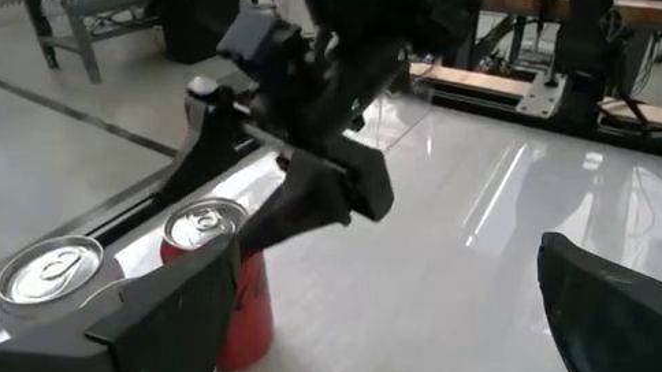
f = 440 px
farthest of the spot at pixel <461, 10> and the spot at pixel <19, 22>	the spot at pixel <19, 22>
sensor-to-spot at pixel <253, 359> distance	34.7 cm
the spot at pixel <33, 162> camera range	242.1 cm
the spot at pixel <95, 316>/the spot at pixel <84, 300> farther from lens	the spot at pixel <84, 300>
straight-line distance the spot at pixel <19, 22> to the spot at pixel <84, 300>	585.5 cm
